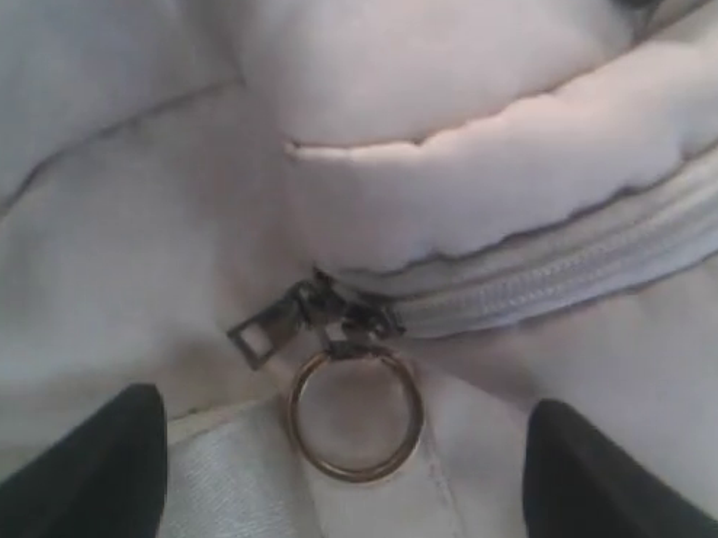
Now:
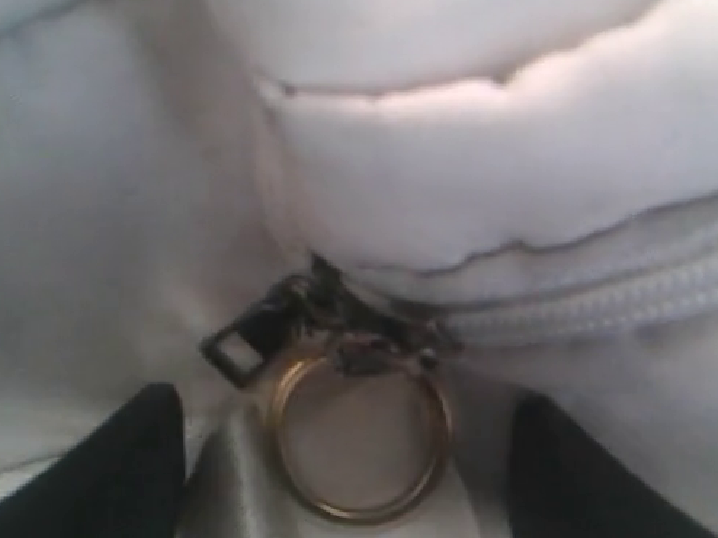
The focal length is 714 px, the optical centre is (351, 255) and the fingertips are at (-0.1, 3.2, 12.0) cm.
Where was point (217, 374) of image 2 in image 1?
[241, 357]
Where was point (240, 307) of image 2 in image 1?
[263, 305]
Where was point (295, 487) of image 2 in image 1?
[307, 451]
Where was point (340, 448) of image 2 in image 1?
[339, 417]
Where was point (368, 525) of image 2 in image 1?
[361, 482]
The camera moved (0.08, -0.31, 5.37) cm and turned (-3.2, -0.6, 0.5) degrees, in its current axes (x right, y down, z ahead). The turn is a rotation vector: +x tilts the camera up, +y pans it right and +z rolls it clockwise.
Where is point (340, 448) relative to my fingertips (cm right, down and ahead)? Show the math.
Match in image 1: (339, 417)
Lens distortion: small
Corrected for the turn = (339, 417) rotated by (3.2, 0.6, -0.5) degrees = (348, 376)
Shift in y = 376 - 448 = -72 px
Pixels from centre = 376 - 255 = 121 px
Depth = (focal length * move down - pixels from centre * move ahead) / shift = (714 * (-0.31) - 121 * 5.37) / (-72) = (-221.34 - 649.77) / (-72) = -871.11 / (-72) = 12.1 cm
Right of the camera = (x - centre x) * depth / focal length = (340 - 351) * 12.1 / 714 = -0.2 cm
Down from the camera = (y - centre y) * depth / focal length = (448 - 255) * 12.1 / 714 = 3.3 cm
Offset = (right, down, depth) - fingertips = (-0.2, 3.3, 12.1) - (-0.1, 3.2, 12.0) = (-0.1, 0.1, 0.1) cm
Is that point where the fingertips would close? yes
